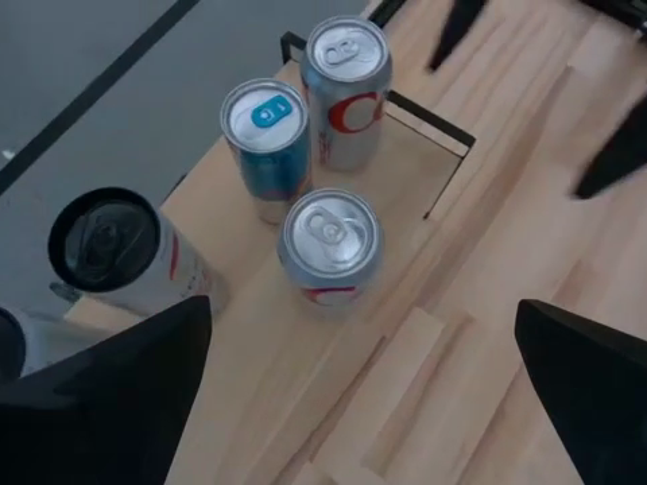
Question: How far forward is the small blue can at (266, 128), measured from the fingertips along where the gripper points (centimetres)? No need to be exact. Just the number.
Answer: 17

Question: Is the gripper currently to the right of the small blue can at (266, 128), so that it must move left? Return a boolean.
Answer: true

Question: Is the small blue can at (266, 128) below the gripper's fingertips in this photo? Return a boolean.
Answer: false

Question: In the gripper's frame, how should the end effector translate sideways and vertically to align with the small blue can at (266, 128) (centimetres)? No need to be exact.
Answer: left 5 / up 3

